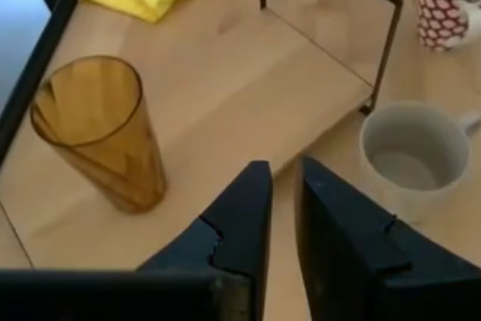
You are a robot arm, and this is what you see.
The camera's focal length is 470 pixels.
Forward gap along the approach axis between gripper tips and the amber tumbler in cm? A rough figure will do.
Around 28 cm
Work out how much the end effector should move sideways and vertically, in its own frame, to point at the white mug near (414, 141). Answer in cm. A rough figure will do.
17 cm right, 15 cm down
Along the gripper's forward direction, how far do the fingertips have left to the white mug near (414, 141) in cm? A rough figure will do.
Around 35 cm
